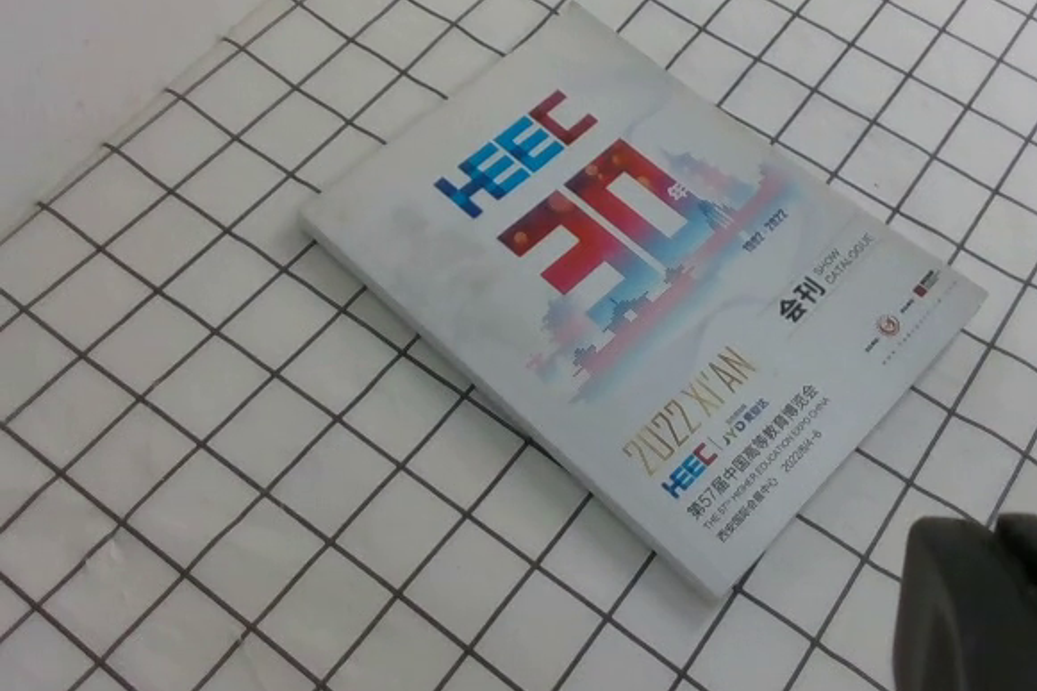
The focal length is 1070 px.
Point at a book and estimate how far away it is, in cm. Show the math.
Location: (680, 311)
Edge pixels: (458, 95), (851, 450)
Apparent size = sqrt((851 - 458)^2 + (450 - 95)^2) = 530 px
Actual size ≈ 29.9 cm
Distance from the camera = focal length * actual size / apparent size = 1070 * 29.9 / 530 = 60.4 cm
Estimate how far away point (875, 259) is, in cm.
58.2
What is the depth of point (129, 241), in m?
0.573
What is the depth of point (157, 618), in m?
0.470
